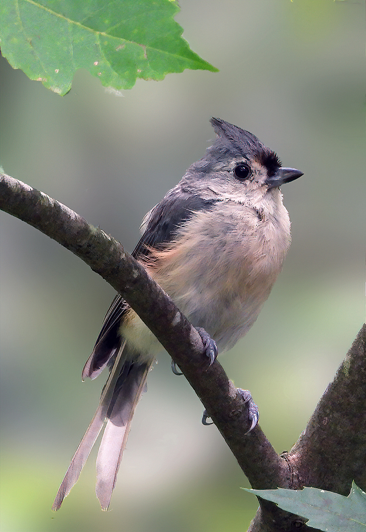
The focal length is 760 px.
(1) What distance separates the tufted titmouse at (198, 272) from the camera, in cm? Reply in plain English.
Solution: In camera coordinates, the tufted titmouse at (198, 272) has a depth of 23.6 cm.
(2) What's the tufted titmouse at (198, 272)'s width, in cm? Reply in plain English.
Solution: The tufted titmouse at (198, 272) measures 4.6 cm across.
